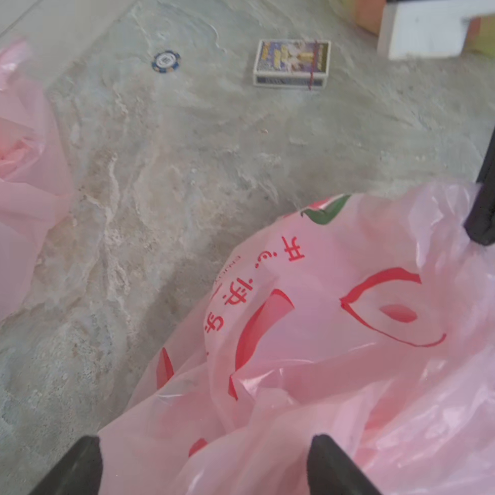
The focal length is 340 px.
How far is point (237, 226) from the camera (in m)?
0.34
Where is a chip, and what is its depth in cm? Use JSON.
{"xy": [166, 60], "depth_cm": 46.1}
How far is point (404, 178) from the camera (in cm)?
34.3
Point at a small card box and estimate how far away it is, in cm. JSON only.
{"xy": [292, 63], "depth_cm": 42.0}
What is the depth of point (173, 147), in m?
0.39
